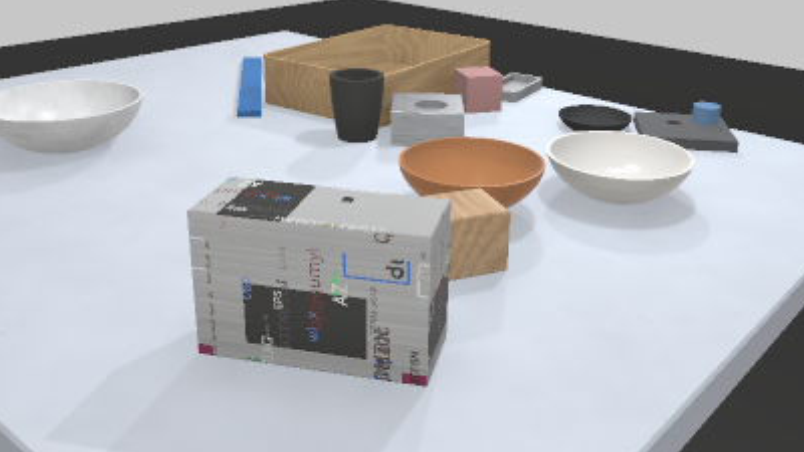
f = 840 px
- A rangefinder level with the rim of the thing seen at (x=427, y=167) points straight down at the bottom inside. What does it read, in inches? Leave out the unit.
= 1.3
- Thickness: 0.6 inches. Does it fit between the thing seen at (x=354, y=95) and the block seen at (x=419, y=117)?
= No
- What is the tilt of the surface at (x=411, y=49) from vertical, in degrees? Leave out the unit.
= 0
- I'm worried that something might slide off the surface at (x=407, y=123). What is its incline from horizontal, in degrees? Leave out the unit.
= 88
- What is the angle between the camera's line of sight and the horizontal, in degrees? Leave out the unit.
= 24
